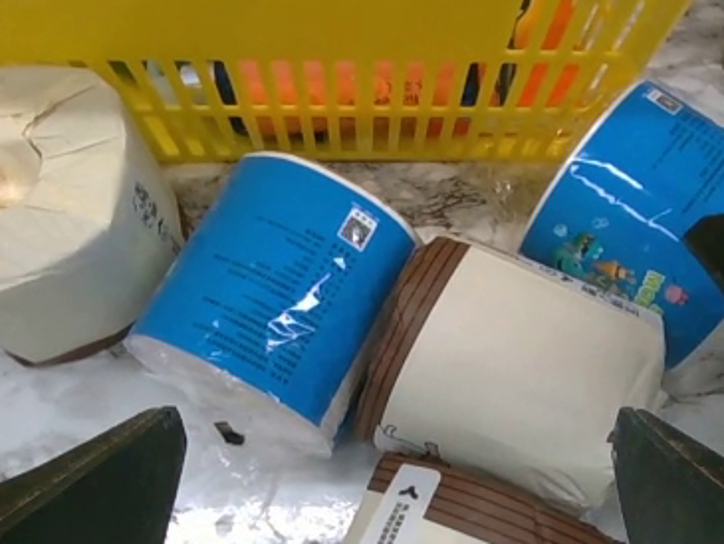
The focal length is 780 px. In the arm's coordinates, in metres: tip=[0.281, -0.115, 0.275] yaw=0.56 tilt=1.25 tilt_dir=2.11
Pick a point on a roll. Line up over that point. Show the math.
Roll: at (18, 193)
Where the gripper would land: (386, 536)
Gap right in the picture: about -0.162 m
Gap up in the picture: about 0.142 m
Picture right, in the arm's axes = (cos(yaw), sin(yaw)) = (cos(0.56), sin(0.56)) = (0.847, 0.531)
Picture up, in the arm's axes = (-sin(yaw), cos(yaw)) = (-0.531, 0.847)
Move = gap right * picture right + gap up * picture up = -0.162 * (0.847, 0.531) + 0.142 * (-0.531, 0.847) = (-0.213, 0.034) m
Goal = tip + move = (0.281, -0.115) + (-0.213, 0.034) = (0.068, -0.081) m
Distance to move = sqrt((-0.213)^2 + 0.034^2) = 0.216 m
Already lined up (within 0.02 m)? 0.216 >= 0.02, so no
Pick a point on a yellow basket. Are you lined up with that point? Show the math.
Yellow basket: at (459, 4)
Where the gripper would land: (386, 536)
Gap right in the picture: about 0.025 m
Gap up in the picture: about 0.205 m
Picture right, in the arm's axes = (cos(yaw), sin(yaw)) = (cos(0.56), sin(0.56)) = (0.847, 0.531)
Picture up, in the arm's axes = (-sin(yaw), cos(yaw)) = (-0.531, 0.847)
Move = gap right * picture right + gap up * picture up = 0.025 * (0.847, 0.531) + 0.205 * (-0.531, 0.847) = (-0.088, 0.187) m
Goal = tip + move = (0.281, -0.115) + (-0.088, 0.187) = (0.193, 0.072) m
Distance to move = sqrt((-0.088)^2 + 0.187^2) = 0.207 m
Lined up (within 0.02 m)? 0.207 >= 0.02, so no
